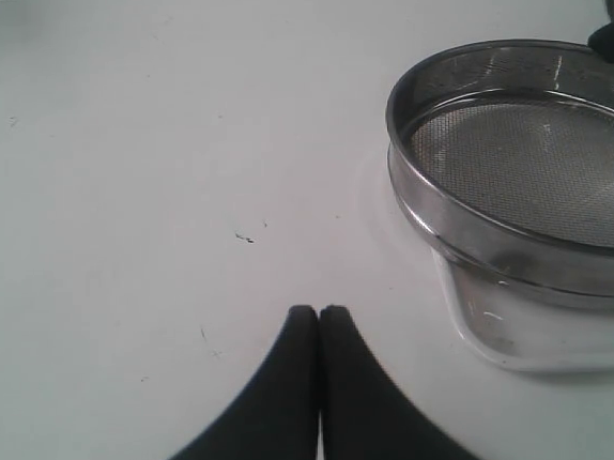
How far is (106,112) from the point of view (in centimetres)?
44.2

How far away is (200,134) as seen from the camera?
1.350 feet

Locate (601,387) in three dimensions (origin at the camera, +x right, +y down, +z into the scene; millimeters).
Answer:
(133, 71, 243)

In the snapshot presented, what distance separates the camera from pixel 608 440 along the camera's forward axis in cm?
22.7

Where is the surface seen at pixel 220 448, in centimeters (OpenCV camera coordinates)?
(-1.1, 2.7, 6.7)

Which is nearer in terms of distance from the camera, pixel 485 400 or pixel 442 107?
pixel 485 400

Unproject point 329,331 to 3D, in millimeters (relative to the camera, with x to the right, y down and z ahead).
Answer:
(4, 19, 103)

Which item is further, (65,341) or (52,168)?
(52,168)

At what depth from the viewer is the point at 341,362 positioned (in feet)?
0.298

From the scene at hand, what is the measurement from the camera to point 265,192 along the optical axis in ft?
1.166

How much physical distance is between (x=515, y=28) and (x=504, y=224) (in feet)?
1.135

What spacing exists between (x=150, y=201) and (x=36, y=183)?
0.091 meters

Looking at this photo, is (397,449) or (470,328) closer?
(397,449)

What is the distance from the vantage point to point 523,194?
0.318 meters

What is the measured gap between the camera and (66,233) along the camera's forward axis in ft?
1.111

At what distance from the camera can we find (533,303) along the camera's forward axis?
277 mm

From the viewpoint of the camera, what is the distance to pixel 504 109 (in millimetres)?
383

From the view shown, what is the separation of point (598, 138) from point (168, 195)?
0.295 meters

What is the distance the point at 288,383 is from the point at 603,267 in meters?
0.203

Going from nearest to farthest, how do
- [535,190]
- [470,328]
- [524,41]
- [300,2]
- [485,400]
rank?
[485,400] < [470,328] < [535,190] < [524,41] < [300,2]

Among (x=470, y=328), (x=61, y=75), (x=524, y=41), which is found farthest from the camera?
(x=61, y=75)

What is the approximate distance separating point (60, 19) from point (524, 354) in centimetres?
59.0

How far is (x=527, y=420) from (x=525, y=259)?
71 mm
